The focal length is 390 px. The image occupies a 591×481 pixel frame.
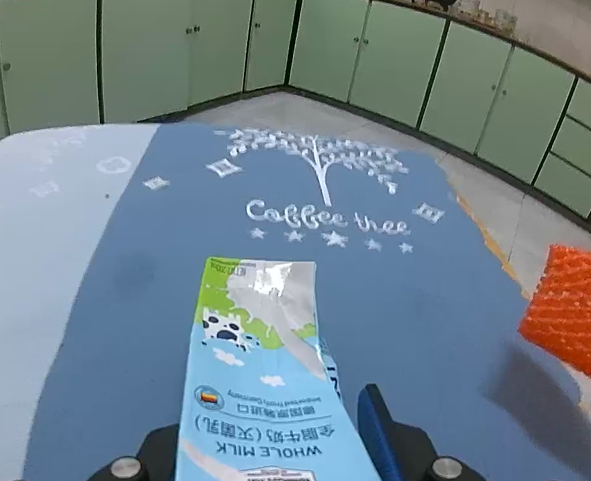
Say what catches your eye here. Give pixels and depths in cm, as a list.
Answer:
- flattened milk carton (266, 393): 10.3 cm

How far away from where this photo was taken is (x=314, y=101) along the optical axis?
7.957 feet

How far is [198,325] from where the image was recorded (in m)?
0.127

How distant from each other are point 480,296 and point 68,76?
1.585 m

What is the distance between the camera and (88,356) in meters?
0.173

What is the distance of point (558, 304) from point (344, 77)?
2.355 meters

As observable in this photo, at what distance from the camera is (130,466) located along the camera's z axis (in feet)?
0.221

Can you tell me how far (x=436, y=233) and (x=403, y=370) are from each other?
0.503ft

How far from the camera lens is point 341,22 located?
2088 mm

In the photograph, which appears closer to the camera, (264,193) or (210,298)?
(210,298)

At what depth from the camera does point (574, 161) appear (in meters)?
1.644

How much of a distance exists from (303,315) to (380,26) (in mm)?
2293

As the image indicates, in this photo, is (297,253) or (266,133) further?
(266,133)

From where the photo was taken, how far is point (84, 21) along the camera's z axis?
1170mm

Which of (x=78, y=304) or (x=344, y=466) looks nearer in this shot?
(x=344, y=466)

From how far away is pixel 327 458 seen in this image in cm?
8.3

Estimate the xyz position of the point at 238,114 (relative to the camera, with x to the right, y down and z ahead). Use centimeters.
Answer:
(-29.9, -68.2, 199.7)

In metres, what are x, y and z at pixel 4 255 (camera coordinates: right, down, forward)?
(-0.208, 0.002, 0.221)
